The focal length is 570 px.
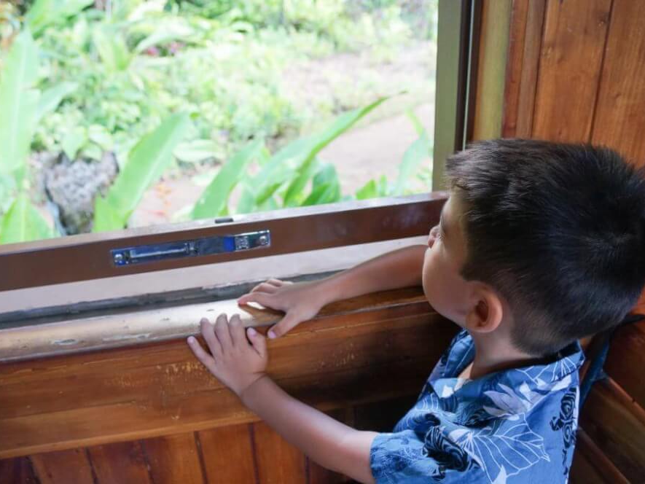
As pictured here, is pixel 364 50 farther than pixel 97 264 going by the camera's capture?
Yes

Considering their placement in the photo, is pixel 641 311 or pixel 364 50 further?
pixel 364 50

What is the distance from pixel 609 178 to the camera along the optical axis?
558mm

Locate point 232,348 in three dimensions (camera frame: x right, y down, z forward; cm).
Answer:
(-12, 14, 75)

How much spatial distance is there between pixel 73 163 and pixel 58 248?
1.53 meters

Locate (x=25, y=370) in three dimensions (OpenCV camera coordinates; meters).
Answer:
(-0.38, 0.17, 0.73)

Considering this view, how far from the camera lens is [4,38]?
254cm

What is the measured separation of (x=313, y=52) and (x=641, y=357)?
3.88m

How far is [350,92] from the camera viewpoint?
437 centimetres

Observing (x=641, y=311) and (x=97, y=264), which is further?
(x=641, y=311)

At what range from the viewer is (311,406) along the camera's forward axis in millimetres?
843

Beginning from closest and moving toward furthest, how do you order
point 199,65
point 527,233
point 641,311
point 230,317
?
point 527,233, point 230,317, point 641,311, point 199,65

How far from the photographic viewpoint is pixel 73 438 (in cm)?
80

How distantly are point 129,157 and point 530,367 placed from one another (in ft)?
4.11

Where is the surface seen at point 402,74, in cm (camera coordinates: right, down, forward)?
(63, -132, 451)

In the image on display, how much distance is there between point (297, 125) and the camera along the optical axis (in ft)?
13.2

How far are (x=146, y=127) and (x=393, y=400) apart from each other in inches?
105

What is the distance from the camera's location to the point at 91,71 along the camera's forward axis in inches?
118

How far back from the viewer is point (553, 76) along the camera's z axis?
0.77 meters

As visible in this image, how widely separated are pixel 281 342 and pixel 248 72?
3.47 m

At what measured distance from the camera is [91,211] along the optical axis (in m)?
2.05

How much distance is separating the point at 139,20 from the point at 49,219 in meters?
1.22

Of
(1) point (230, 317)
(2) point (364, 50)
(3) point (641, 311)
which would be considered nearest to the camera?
(1) point (230, 317)
